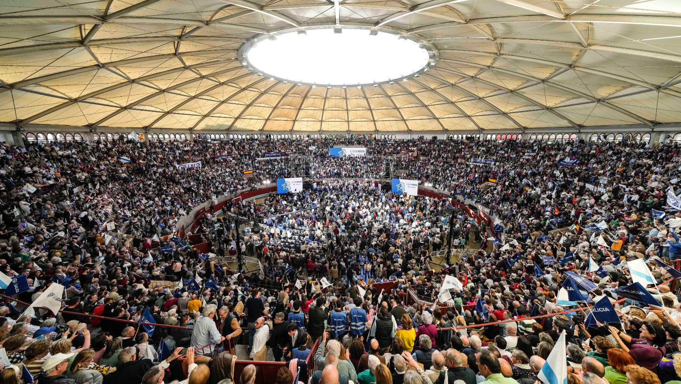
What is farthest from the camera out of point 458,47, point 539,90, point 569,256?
point 539,90

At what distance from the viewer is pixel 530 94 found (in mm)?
28156

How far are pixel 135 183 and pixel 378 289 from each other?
82.6ft

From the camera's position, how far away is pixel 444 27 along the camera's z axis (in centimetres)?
1702

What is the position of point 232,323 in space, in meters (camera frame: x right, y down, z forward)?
(-2.35, 2.88, 6.26)

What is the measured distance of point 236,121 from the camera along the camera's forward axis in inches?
1797

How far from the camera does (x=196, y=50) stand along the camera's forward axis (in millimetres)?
20312

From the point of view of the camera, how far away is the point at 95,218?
1714 centimetres

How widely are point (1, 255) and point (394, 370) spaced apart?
14055mm

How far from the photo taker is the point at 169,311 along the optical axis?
761 centimetres

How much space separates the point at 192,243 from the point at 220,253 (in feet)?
10.1

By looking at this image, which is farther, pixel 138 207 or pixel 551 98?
pixel 551 98

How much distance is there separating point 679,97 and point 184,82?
3816 centimetres

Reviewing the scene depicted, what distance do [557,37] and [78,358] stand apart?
73.1 ft

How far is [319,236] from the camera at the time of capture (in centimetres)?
2191

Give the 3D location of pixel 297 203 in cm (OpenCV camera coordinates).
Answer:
(-478, 127, 3216)

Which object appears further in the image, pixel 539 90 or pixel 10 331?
pixel 539 90

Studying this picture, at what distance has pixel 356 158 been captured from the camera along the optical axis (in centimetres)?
5062

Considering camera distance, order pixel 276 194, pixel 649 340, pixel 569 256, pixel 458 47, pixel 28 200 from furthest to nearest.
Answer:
pixel 276 194
pixel 458 47
pixel 28 200
pixel 569 256
pixel 649 340

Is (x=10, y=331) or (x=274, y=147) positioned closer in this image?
(x=10, y=331)

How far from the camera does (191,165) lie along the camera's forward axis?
34625mm

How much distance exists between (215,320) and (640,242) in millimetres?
17851

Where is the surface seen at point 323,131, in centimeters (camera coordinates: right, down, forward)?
(-329, -1182, 5594)
